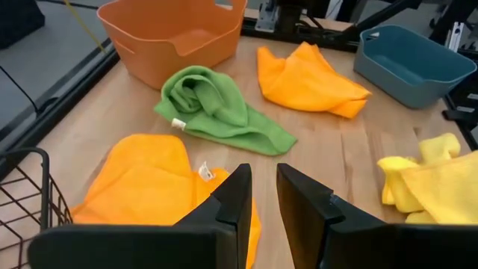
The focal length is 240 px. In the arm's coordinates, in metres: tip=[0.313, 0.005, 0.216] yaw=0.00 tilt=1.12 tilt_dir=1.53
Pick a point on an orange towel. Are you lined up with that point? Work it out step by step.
Orange towel: at (146, 190)
Going straight down, the gripper lands: below the picture
Error right in the picture ≈ -0.121 m
Error up in the picture ≈ 0.109 m
Picture right, in the arm's axes = (cos(yaw), sin(yaw)) = (cos(0.00), sin(0.00)) = (1.000, 0.000)
Picture up, in the arm's axes = (-sin(yaw), cos(yaw)) = (0.000, 1.000)
Move = error right × picture right + error up × picture up = -0.121 × (1.000, 0.000) + 0.109 × (0.000, 1.000) = (-0.121, 0.109) m
Target = tip + move = (0.313, 0.005) + (-0.121, 0.109) = (0.192, 0.114) m
Distance to move = √((-0.121)² + 0.109²) = 0.163 m
Lined up (within 0.02 m)? 0.163 ≥ 0.02, so no
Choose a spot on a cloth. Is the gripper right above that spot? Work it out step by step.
Cloth: at (203, 101)
Going straight down, the gripper lands: below the picture
Error right in the picture ≈ -0.061 m
Error up in the picture ≈ 0.261 m
Picture right, in the arm's axes = (cos(yaw), sin(yaw)) = (cos(0.00), sin(0.00)) = (1.000, 0.000)
Picture up, in the arm's axes = (-sin(yaw), cos(yaw)) = (0.000, 1.000)
Move = error right × picture right + error up × picture up = -0.061 × (1.000, 0.000) + 0.261 × (0.000, 1.000) = (-0.061, 0.261) m
Target = tip + move = (0.313, 0.005) + (-0.061, 0.261) = (0.252, 0.266) m
Distance to move = √((-0.061)² + 0.261²) = 0.268 m
Lined up (within 0.02 m)? 0.268 ≥ 0.02, so no
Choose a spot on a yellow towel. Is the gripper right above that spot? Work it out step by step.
Yellow towel: at (430, 187)
Going straight down, the gripper lands: below the picture
Error right in the picture ≈ 0.234 m
Error up in the picture ≈ 0.098 m
Picture right, in the arm's axes = (cos(yaw), sin(yaw)) = (cos(0.00), sin(0.00)) = (1.000, 0.000)
Picture up, in the arm's axes = (-sin(yaw), cos(yaw)) = (0.000, 1.000)
Move = error right × picture right + error up × picture up = 0.234 × (1.000, 0.000) + 0.098 × (0.000, 1.000) = (0.234, 0.098) m
Target = tip + move = (0.313, 0.005) + (0.234, 0.098) = (0.547, 0.103) m
Distance to move = √(0.234² + 0.098²) = 0.254 m
Lined up (within 0.02 m)? 0.254 ≥ 0.02, so no
